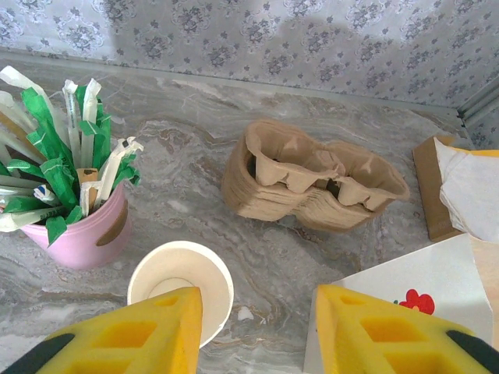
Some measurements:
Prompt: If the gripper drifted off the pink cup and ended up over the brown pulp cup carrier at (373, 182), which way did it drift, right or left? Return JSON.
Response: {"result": "right"}

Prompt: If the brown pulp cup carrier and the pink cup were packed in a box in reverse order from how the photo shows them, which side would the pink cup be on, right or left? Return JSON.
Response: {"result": "right"}

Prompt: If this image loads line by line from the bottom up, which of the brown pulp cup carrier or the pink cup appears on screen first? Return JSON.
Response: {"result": "the pink cup"}

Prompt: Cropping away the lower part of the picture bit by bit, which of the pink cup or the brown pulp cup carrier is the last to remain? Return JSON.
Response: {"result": "the brown pulp cup carrier"}

